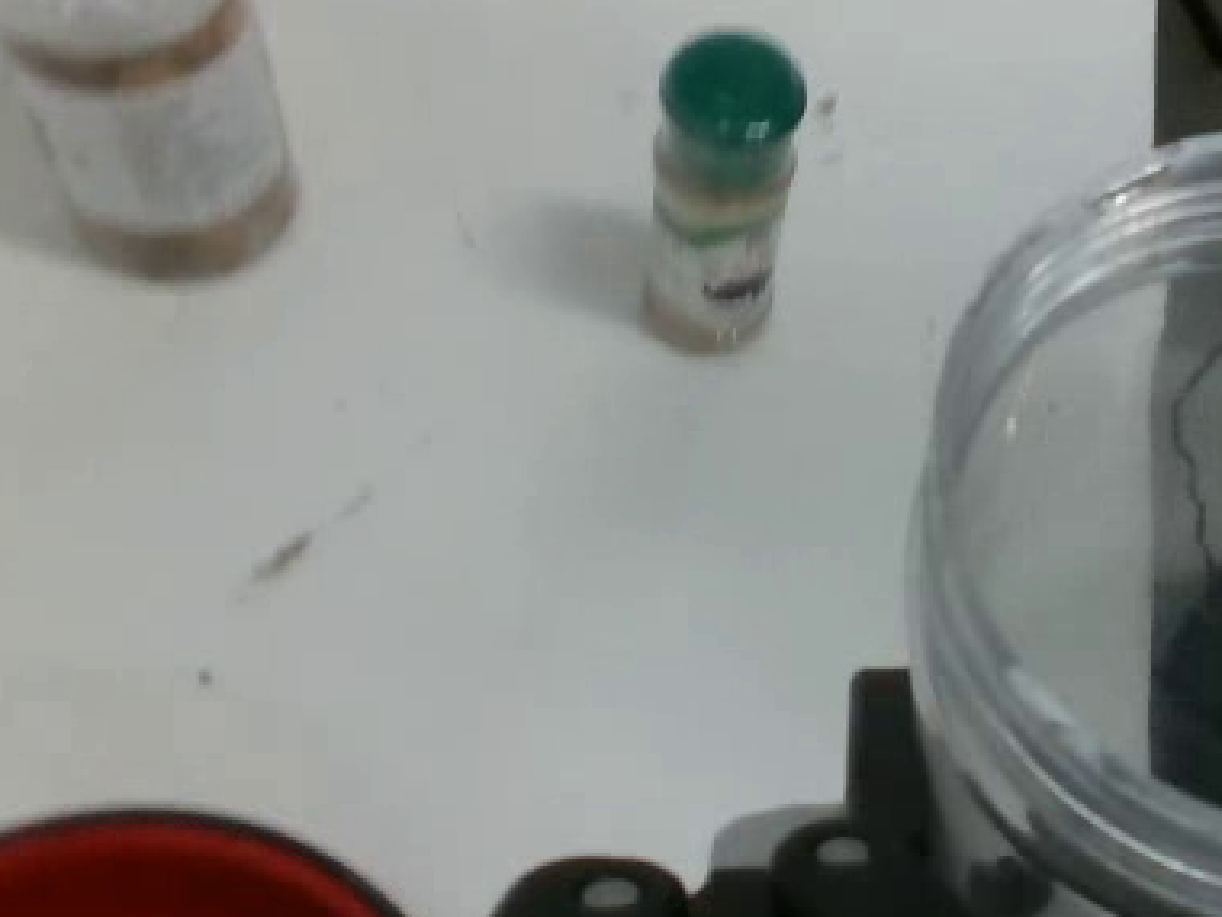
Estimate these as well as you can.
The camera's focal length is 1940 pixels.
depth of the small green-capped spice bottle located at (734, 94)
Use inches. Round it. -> I'd say 19 in.
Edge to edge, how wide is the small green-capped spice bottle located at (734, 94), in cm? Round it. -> Around 3 cm, I'd say.
